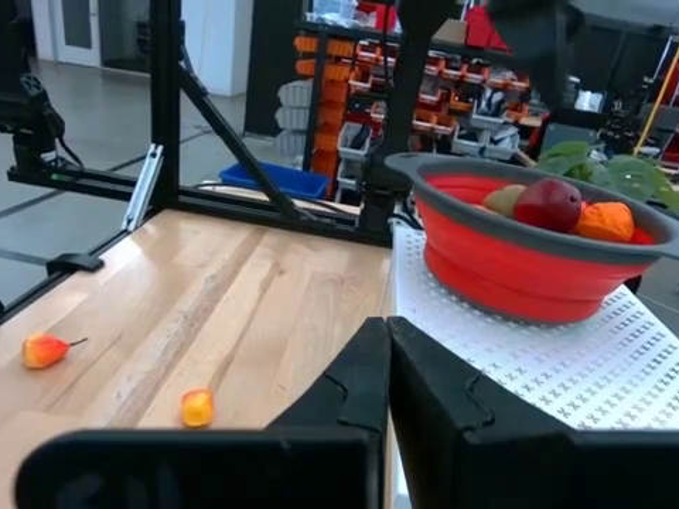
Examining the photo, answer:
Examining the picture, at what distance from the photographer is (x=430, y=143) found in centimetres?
242.8

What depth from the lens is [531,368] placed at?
275mm

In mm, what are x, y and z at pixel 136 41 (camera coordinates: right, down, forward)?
(-2482, -2601, 5549)

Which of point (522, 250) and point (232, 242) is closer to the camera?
point (522, 250)

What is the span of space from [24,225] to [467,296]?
9.466ft

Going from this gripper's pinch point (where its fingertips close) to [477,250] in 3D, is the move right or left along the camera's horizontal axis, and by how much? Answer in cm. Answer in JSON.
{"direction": "right", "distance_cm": 7.9}

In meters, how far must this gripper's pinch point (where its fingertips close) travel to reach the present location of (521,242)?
0.186

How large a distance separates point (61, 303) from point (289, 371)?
0.869ft

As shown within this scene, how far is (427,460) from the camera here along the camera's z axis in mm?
69

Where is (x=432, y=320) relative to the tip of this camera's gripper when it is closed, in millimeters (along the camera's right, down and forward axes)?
(52, 25, 201)

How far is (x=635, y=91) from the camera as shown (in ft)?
15.106

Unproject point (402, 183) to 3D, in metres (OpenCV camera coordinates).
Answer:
(0.103, -0.116, 0.745)

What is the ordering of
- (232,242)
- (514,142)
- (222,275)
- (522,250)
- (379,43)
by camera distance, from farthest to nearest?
(379,43)
(514,142)
(232,242)
(222,275)
(522,250)

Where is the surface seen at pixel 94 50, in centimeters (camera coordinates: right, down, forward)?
(-295.1, -245.5, 544.8)

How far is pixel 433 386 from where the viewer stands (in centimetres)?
6.8

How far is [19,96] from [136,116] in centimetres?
433.2

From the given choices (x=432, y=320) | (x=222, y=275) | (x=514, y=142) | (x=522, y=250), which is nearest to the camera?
(x=522, y=250)

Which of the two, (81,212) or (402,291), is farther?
(81,212)

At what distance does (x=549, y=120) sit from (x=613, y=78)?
10.456 ft

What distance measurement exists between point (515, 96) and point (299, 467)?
2625 millimetres

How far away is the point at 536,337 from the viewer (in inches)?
12.14

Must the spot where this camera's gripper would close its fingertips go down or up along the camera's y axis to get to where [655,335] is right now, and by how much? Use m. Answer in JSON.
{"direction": "down", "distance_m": 0.041}

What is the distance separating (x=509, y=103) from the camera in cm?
235.8

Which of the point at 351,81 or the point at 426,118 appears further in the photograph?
the point at 351,81

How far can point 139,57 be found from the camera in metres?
5.631

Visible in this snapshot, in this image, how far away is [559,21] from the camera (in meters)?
0.316

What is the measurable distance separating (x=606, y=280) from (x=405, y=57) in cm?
46.6
